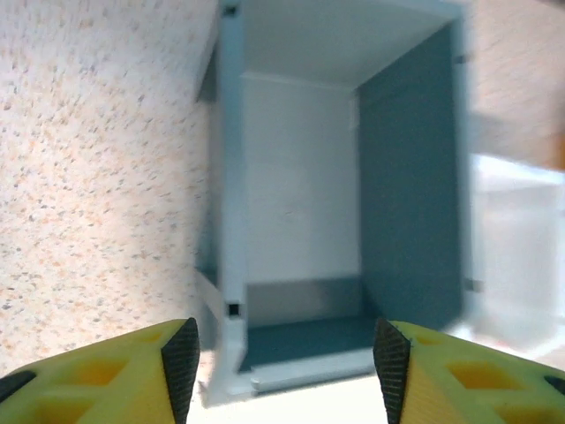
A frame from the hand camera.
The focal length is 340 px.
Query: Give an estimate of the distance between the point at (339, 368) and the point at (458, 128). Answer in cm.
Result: 17.1 cm.
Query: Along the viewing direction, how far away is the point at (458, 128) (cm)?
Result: 20.4 cm.
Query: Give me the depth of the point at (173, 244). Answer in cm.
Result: 25.4 cm.
